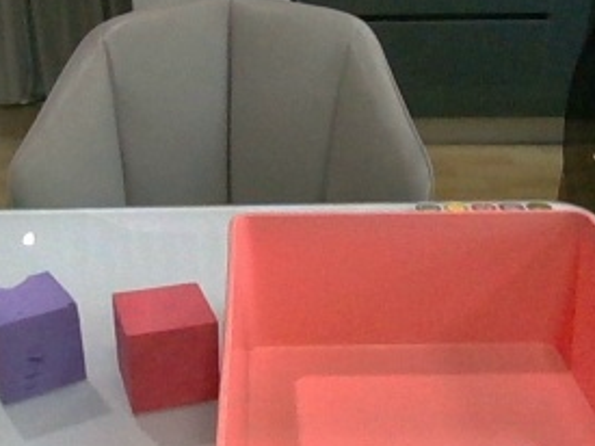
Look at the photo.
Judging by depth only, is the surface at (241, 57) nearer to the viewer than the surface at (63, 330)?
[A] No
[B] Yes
A

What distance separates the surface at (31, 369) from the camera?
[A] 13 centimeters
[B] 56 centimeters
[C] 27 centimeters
B

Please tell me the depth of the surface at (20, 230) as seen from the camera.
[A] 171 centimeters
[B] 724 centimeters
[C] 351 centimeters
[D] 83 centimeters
D

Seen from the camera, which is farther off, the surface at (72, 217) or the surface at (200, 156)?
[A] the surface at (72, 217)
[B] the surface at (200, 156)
B

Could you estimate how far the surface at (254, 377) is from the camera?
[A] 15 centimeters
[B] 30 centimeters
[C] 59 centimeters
C

